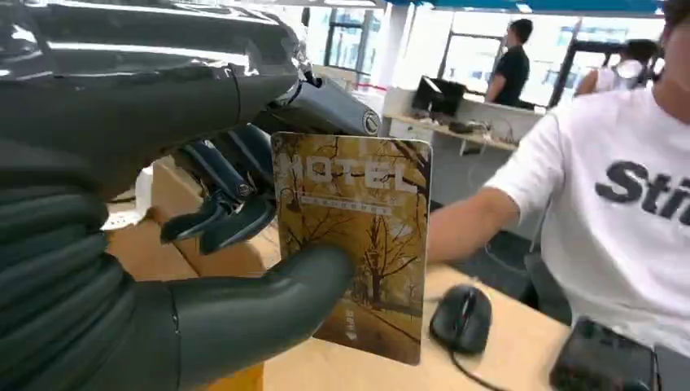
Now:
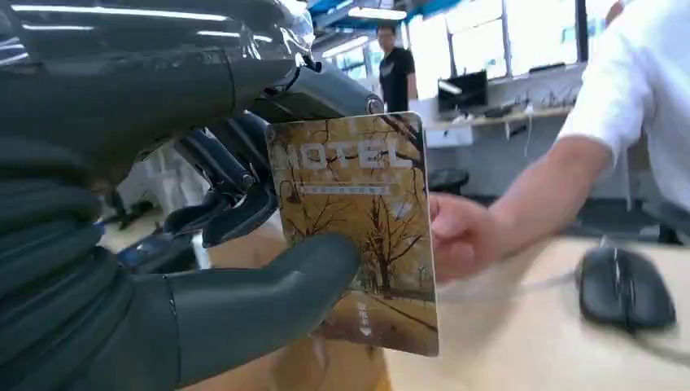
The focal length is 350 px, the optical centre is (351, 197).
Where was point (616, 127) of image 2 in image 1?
[528, 193]
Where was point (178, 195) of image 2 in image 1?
hidden
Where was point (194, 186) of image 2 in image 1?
hidden
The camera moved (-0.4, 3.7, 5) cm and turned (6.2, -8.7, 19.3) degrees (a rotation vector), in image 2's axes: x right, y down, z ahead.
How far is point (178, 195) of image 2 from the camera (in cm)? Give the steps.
Match in image 1: hidden, so can't triangulate
Estimated depth ~ 100.3 cm
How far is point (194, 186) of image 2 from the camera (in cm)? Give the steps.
Match in image 1: hidden, so can't triangulate
Estimated depth ~ 96.1 cm
